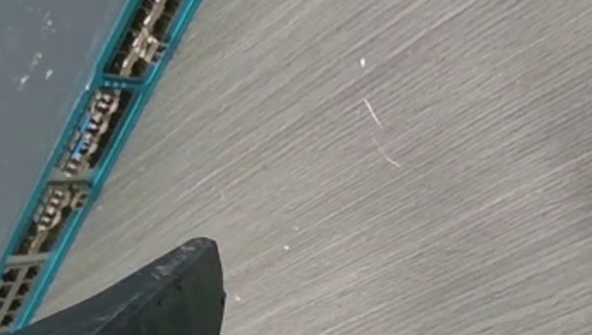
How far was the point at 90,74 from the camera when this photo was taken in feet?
1.371

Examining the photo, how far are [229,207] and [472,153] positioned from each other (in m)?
0.148

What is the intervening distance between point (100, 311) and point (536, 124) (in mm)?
235

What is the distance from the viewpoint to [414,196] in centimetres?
34.2

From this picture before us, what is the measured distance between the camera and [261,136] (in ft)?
1.312

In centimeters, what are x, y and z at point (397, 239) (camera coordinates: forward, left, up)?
(34.8, -4.9, -3.4)

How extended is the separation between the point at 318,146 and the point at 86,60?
5.38 inches

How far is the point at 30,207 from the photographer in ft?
1.494

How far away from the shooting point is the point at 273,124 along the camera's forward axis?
39.4cm

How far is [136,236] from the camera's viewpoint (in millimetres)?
460

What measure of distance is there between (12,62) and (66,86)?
2.05 inches

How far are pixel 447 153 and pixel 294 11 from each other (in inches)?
4.50

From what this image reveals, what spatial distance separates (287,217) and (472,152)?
0.361ft

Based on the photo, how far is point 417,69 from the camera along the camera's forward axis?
340 mm

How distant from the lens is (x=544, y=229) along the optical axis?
0.302 m

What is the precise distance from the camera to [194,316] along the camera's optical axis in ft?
0.452

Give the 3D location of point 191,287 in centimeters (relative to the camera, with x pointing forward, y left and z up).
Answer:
(13.6, 1.8, -2.1)

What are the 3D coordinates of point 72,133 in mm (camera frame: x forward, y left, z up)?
(438, 121, 19)
